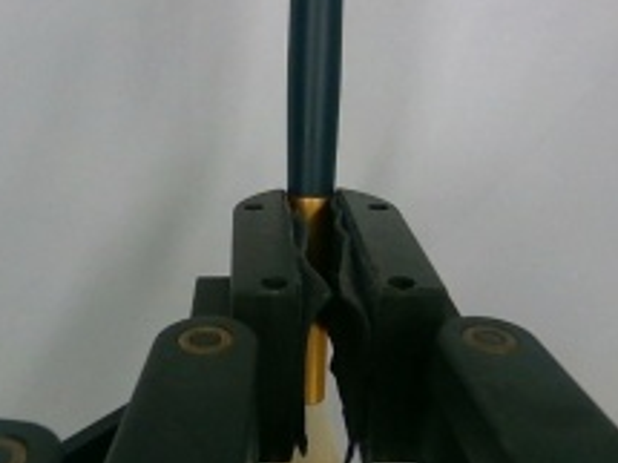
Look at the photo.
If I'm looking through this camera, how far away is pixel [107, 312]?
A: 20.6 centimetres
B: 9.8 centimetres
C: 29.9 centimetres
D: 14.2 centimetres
D
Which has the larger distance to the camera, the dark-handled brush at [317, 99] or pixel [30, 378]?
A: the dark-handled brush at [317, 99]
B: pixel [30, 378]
B
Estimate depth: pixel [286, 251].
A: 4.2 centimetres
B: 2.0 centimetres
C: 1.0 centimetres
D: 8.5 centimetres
D
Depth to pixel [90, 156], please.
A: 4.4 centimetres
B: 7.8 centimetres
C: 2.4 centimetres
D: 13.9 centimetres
D
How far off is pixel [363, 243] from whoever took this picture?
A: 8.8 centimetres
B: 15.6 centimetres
A
